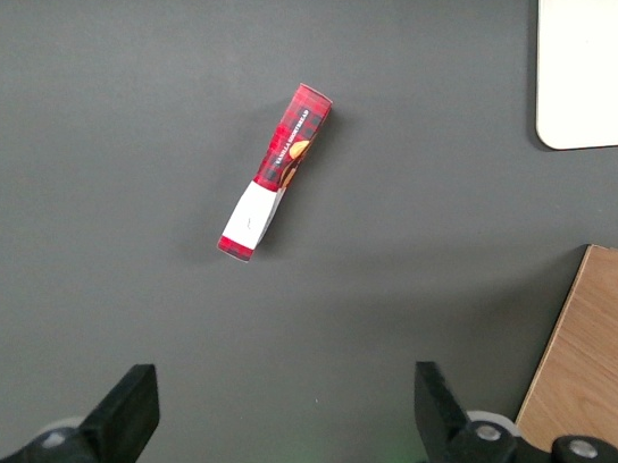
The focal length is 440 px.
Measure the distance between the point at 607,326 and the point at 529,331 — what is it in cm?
11.5

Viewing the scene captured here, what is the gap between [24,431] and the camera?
67.7cm

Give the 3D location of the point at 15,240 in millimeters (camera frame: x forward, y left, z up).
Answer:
(611, 406, -12)

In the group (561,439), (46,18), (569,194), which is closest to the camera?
(561,439)

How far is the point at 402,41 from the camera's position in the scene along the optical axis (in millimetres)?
555

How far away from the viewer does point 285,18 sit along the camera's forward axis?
1.802 feet

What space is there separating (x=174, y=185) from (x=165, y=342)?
0.755 ft

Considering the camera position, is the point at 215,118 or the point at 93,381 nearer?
the point at 215,118

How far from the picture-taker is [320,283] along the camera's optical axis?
62.6 centimetres

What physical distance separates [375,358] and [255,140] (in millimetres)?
358

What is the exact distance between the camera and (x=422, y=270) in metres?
0.622

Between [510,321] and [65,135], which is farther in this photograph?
[510,321]

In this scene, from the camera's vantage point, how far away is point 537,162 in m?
0.588

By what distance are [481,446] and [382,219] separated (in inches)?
20.29

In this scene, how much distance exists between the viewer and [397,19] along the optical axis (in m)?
0.550

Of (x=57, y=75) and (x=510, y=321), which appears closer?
(x=57, y=75)

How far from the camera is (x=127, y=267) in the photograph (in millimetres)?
620

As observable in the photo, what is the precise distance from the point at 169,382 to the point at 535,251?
565 millimetres

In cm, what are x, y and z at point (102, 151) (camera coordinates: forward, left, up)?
(58.5, 27.3, 10.7)

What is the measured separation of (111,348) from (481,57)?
65.1 cm

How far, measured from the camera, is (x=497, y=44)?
0.556 meters

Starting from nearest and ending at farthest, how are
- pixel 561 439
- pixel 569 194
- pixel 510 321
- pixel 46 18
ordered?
1. pixel 561 439
2. pixel 46 18
3. pixel 569 194
4. pixel 510 321

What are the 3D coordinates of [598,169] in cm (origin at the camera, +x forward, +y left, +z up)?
(59.0, -39.5, 8.5)
